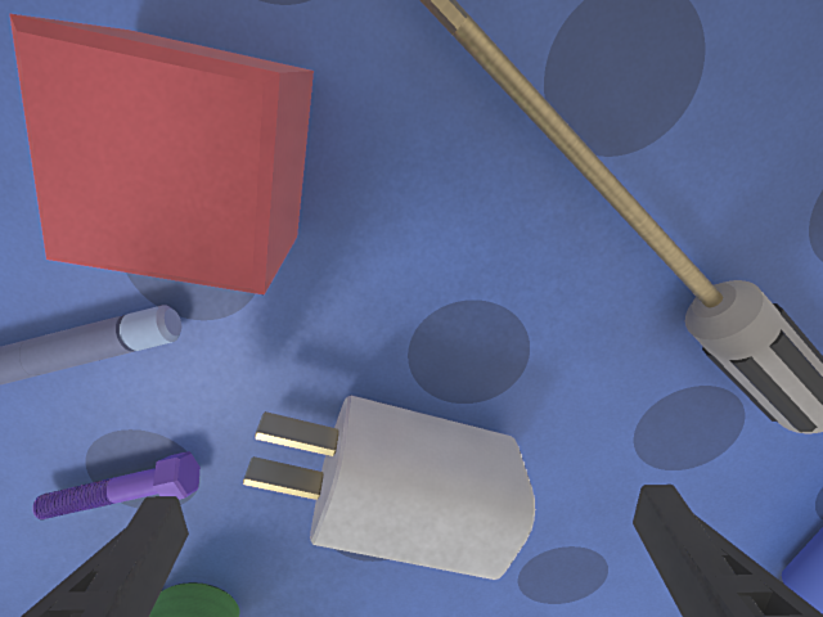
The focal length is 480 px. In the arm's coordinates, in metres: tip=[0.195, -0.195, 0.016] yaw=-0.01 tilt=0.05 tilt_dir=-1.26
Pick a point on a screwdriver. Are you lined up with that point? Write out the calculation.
Screwdriver: pixel (720, 310)
Spot straight below the gripper: (410, 492)
Offset right in the image: about 0.059 m
Offset up in the image: about 0.029 m
Image right, in the arm's axes = (cos(yaw), sin(yaw)) = (cos(-0.01), sin(-0.01)) = (1.000, -0.010)
Image up, in the arm's axes = (-sin(yaw), cos(yaw)) = (0.010, 1.000)
Move = offset right * image right + offset up * image up = 0.059 * (1.000, -0.010) + 0.029 * (0.010, 1.000) = (0.059, 0.028) m
New position = tip + move = (0.195, -0.195) + (0.059, 0.028) = (0.254, -0.167) m
Distance to move = sqrt(0.059^2 + 0.028^2) = 0.065 m
Lined up (within 0.02 m)? 0.065 >= 0.02, so no
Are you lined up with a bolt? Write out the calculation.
Bolt: pixel (160, 480)
Spot straight below the gripper: (410, 492)
Offset right in the image: about -0.055 m
Offset up in the image: about -0.012 m, after correcting for the viewing angle (in raw pixels, the point is above the landing spot)
Image right, in the arm's axes = (cos(yaw), sin(yaw)) = (cos(-0.01), sin(-0.01)) = (1.000, -0.010)
Image up, in the arm's axes = (-sin(yaw), cos(yaw)) = (0.010, 1.000)
Move = offset right * image right + offset up * image up = -0.055 * (1.000, -0.010) + (-0.012) * (0.010, 1.000) = (-0.055, -0.011) m
New position = tip + move = (0.195, -0.195) + (-0.055, -0.011) = (0.140, -0.206) m
Distance to move = sqrt((-0.055)^2 + (-0.011)^2) = 0.056 m
Lined up (within 0.02 m)? 0.056 >= 0.02, so no
